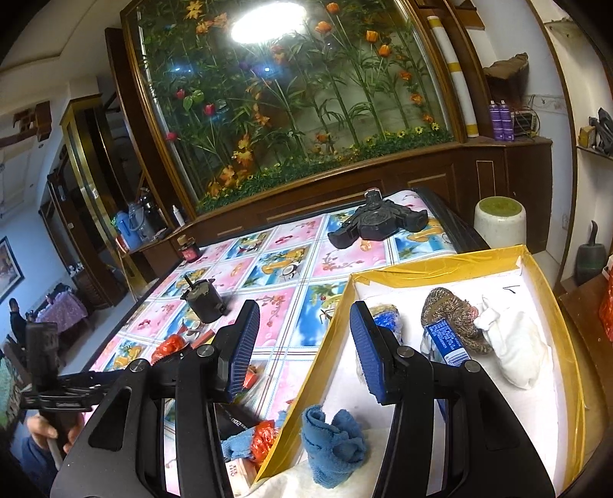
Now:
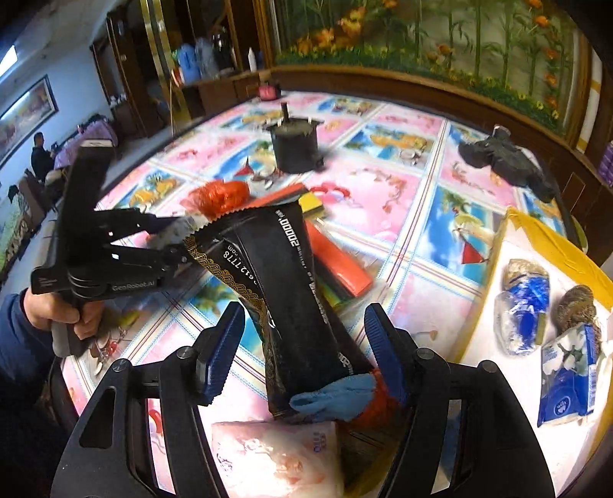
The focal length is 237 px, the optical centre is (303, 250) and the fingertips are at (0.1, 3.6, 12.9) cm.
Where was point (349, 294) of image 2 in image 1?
[242, 388]
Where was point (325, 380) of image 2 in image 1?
[227, 434]
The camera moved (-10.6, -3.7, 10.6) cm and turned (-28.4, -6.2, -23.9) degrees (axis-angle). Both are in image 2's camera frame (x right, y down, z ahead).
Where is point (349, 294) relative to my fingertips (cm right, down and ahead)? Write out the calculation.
Same point in image 1: (242, 388)
Lens distortion: too large to triangulate
Depth ≈ 16.7 cm
Right of the camera = (x − centre x) × depth ÷ focal length = (349 − 303) × 16.7 ÷ 237 = 3.2 cm
Down from the camera = (y − centre y) × depth ÷ focal length = (294 − 250) × 16.7 ÷ 237 = 3.1 cm
From the fingertips = (right, down, depth) − fingertips = (3.2, 3.1, 16.7) − (0.1, 3.6, 12.9) = (3.1, -0.5, 3.8) cm
Between the fingers? no
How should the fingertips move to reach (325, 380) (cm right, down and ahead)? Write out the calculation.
Same point in image 1: (227, 434)
Lens distortion: too large to triangulate
Depth ≈ 11.7 cm
Right of the camera ≈ 1.2 cm
Down from the camera ≈ 7.2 cm
From the fingertips = (right, down, depth) − fingertips = (1.2, 7.2, 11.7) − (0.1, 3.6, 12.9) = (1.1, 3.6, -1.2) cm
Between the fingers? no
